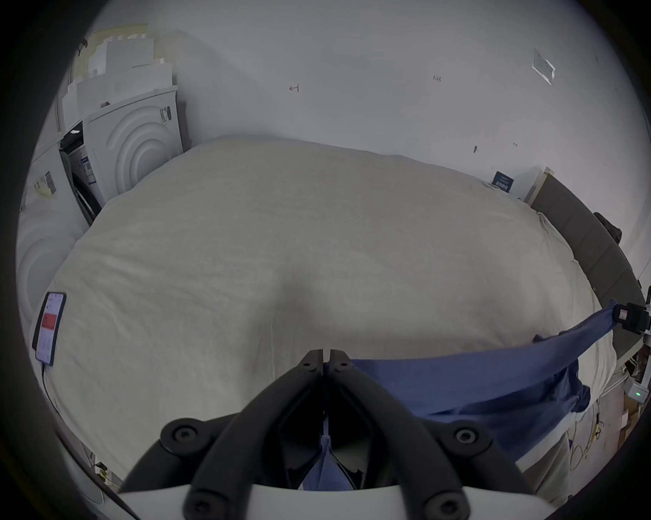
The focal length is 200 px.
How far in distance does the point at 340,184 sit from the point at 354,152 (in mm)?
405

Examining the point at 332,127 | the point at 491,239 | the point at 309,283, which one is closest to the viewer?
the point at 309,283

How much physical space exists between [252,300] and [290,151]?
2.122ft

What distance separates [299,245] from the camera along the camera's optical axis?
0.349 meters

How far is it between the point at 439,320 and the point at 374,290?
4.66 inches

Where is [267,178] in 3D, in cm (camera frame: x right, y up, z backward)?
(-15.8, 22.4, -51.5)

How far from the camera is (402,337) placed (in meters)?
0.258

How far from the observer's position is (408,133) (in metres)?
0.834

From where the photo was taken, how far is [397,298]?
0.301 m

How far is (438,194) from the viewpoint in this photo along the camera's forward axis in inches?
23.88

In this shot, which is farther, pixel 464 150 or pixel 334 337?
pixel 464 150

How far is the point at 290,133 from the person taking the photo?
895mm

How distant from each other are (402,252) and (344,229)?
120 mm

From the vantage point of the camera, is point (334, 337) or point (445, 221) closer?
point (334, 337)

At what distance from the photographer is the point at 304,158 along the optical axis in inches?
26.08

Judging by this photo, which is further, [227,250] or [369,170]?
[369,170]

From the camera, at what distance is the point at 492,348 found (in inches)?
9.81

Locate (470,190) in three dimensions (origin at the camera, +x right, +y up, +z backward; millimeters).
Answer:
(645, 315, -723)

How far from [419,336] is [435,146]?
3.357 feet

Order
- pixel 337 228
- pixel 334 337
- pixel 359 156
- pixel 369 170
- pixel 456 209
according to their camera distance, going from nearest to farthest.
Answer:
pixel 334 337 < pixel 337 228 < pixel 456 209 < pixel 369 170 < pixel 359 156

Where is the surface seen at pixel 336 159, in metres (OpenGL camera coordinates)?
(0.042, 0.369, -0.690)

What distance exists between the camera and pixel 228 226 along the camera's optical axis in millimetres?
362

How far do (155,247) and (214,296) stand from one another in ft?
0.627
